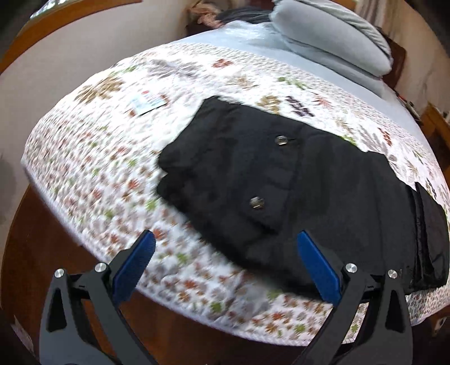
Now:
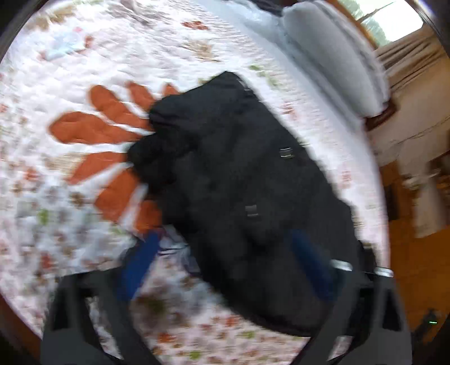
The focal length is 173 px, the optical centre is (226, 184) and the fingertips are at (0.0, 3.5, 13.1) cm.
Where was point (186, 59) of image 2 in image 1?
[238, 92]
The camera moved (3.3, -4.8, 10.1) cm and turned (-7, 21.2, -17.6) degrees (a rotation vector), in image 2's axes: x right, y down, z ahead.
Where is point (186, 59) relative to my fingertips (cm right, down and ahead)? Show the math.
In image 1: (238, 92)
Lens distortion: too large to triangulate
Depth ≈ 21.0 cm
Right of the camera ≈ -6.1 cm
Down from the camera ≈ -19.3 cm
From the fingertips = (right, down, depth) − fingertips = (-6.1, -19.3, 21.0) − (0.0, 3.5, 13.1) = (-6.1, -22.8, 7.9) cm
Between the fingers? no
